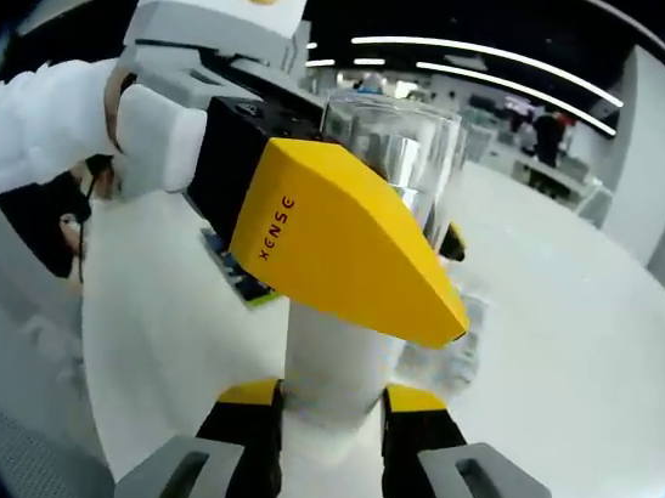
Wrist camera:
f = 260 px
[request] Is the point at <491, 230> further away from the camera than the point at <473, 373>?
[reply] Yes.
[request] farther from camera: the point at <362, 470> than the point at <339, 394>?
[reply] Yes.
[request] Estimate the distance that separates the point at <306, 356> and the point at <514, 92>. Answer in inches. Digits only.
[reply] 194.0
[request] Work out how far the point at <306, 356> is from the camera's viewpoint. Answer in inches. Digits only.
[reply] 3.1
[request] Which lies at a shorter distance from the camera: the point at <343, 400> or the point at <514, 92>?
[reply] point at <343, 400>
